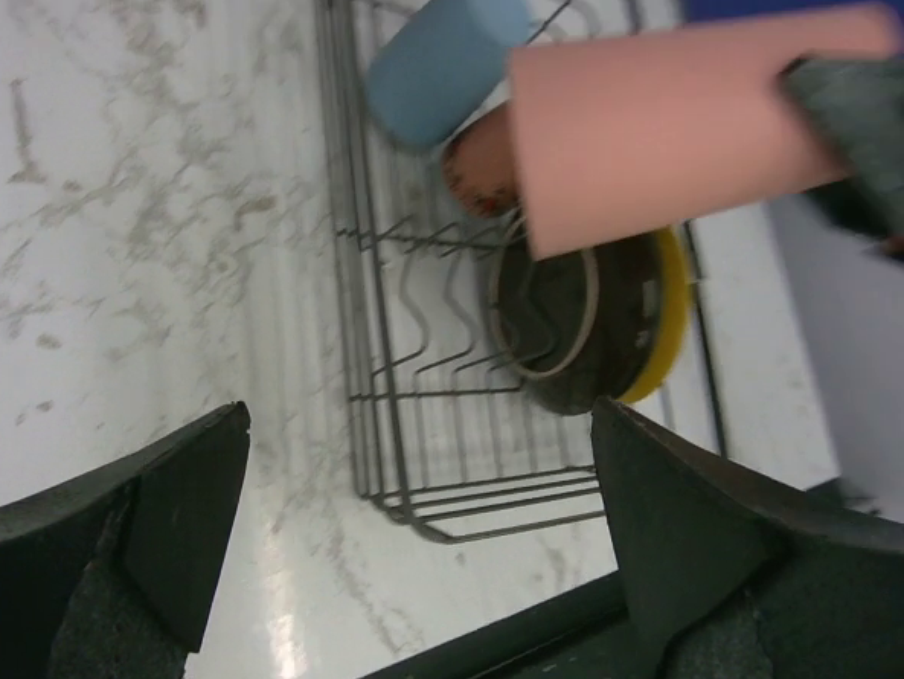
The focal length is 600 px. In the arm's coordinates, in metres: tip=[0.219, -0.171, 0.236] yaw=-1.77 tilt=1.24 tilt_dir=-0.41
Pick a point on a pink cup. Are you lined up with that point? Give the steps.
Pink cup: pixel (645, 133)
Going straight down, the gripper lands at: (215, 479)
Offset right in the picture ≈ 0.086 m
Offset up in the picture ≈ 0.106 m
Picture right, in the arm's axes = (cos(yaw), sin(yaw)) = (cos(-1.77), sin(-1.77)) = (-0.198, -0.980)
Picture up, in the arm's axes = (-sin(yaw), cos(yaw)) = (0.980, -0.198)
Move = offset right × picture right + offset up × picture up = 0.086 × (-0.198, -0.980) + 0.106 × (0.980, -0.198) = (0.087, -0.105) m
New position = tip + move = (0.219, -0.171) + (0.087, -0.105) = (0.306, -0.276) m
Distance to move = √(0.087² + (-0.105)²) = 0.136 m
Lined up (within 0.02 m)? 0.136 ≥ 0.02, so no
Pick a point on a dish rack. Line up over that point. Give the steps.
Dish rack: pixel (458, 455)
Going straight down, the gripper lands at: (215, 479)
Offset right in the picture ≈ 0.161 m
Offset up in the picture ≈ 0.021 m
Picture right, in the arm's axes = (cos(yaw), sin(yaw)) = (cos(-1.77), sin(-1.77)) = (-0.198, -0.980)
Picture up, in the arm's axes = (-sin(yaw), cos(yaw)) = (0.980, -0.198)
Move = offset right × picture right + offset up × picture up = 0.161 × (-0.198, -0.980) + 0.021 × (0.980, -0.198) = (-0.011, -0.162) m
New position = tip + move = (0.219, -0.171) + (-0.011, -0.162) = (0.208, -0.333) m
Distance to move = √((-0.011)² + (-0.162)²) = 0.162 m
Lined up already (within 0.02 m)? 0.162 ≥ 0.02, so no
